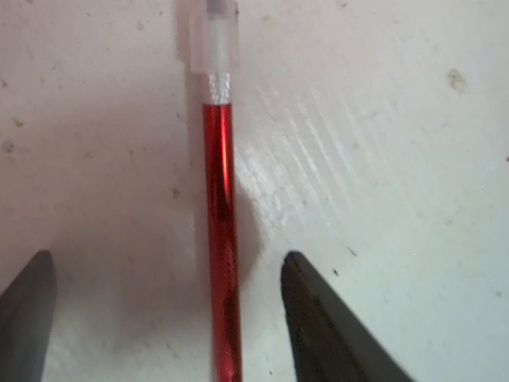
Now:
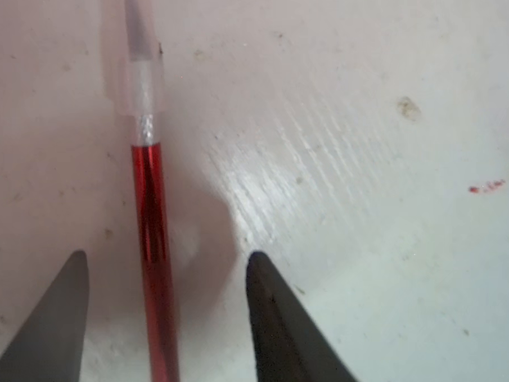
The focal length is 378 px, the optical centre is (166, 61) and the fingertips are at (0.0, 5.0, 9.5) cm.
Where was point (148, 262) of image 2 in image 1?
[215, 220]
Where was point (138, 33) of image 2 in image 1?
out of view
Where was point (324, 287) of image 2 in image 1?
[374, 249]
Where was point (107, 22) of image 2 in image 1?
out of view
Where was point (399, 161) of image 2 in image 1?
[445, 130]
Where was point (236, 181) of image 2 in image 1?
[297, 145]
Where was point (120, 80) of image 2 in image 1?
[196, 39]
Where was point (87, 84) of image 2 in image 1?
[159, 44]
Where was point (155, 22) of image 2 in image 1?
out of view
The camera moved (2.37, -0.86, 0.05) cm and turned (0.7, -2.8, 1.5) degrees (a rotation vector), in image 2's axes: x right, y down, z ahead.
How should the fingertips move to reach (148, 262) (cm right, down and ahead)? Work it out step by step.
Same point in image 1: (215, 220)
Lens distortion: small
With the camera's turn undone = (215, 220) rotated by (-0.7, 2.8, -1.5) degrees = (239, 225)
Disparity in x = 239 − 148 = 91 px
Pixels from centre = 239 − 166 = 73 px
Depth = (focal length × move right − pixels from centre × move ahead) / disparity = (378 × 2.37 − 73 × 0.05) / 91 = (895.86 − 3.65) / 91 = 892.21 / 91 = 9.8 cm
Right of the camera ≈ -0.5 cm
Down from the camera ≈ 4.9 cm
From the fingertips = (right, down, depth) − fingertips = (-0.5, 4.9, 9.8) − (0.0, 5.0, 9.5) = (-0.5, -0.1, 0.3) cm
Between the fingers? yes
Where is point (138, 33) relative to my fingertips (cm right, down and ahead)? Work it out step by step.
Same point in image 1: out of view, so can't triangulate
Estimated depth ≈ 10.0 cm
Right of the camera = (x − centre x) × depth / focal length = (138 − 166) × 10.0 / 378 = -0.7 cm
Down from the camera = (y − centre y) × depth / focal length = (33 − 61) × 10.0 / 378 = -0.7 cm
From the fingertips = (right, down, depth) − fingertips = (-0.7, -0.7, 10.0) − (0.0, 5.0, 9.5) = (-0.7, -5.7, 0.5) cm
Between the fingers? no
